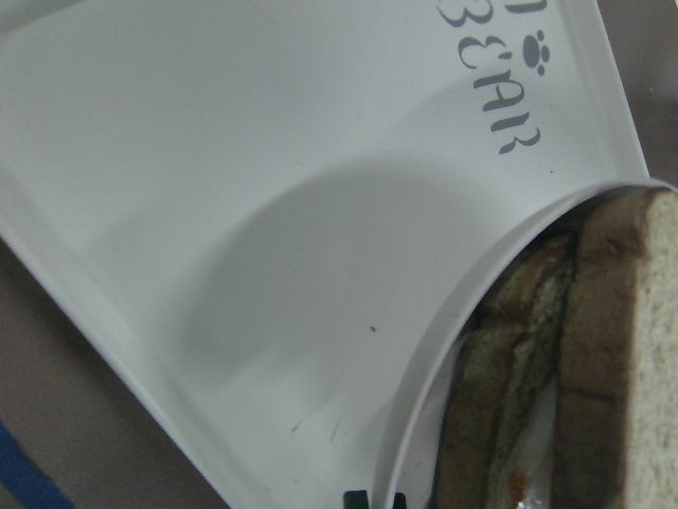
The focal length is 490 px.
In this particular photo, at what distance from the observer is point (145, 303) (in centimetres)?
15.4

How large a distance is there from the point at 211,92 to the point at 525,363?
12.7 cm

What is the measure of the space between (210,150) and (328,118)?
0.047 meters

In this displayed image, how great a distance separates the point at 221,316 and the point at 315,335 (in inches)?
1.45

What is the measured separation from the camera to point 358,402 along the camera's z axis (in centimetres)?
19.8

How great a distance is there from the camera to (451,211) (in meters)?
0.217

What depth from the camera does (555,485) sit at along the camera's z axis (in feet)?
0.415

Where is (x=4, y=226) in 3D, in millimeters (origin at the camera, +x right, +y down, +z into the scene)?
(-92, -9, 135)

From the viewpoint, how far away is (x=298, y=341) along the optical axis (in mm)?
182

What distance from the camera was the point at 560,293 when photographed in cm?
13.8

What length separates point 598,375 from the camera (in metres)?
0.125

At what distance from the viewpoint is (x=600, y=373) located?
12.5 cm

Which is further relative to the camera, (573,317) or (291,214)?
(291,214)

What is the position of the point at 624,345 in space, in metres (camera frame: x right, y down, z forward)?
(0.071, 0.022, 0.123)

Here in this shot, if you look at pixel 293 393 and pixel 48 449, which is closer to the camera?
pixel 48 449

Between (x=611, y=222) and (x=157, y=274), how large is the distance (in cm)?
13.5

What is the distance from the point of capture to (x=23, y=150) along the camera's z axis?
136 millimetres

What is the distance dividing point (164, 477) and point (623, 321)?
0.481ft

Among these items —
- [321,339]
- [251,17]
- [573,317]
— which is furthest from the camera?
[321,339]

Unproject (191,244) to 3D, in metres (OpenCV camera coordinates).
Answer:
(-0.048, -0.004, 0.160)

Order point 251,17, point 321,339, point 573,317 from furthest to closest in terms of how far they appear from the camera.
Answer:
point 321,339 > point 251,17 > point 573,317

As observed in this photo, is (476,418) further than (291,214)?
No

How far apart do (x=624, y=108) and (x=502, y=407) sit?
21.9 centimetres
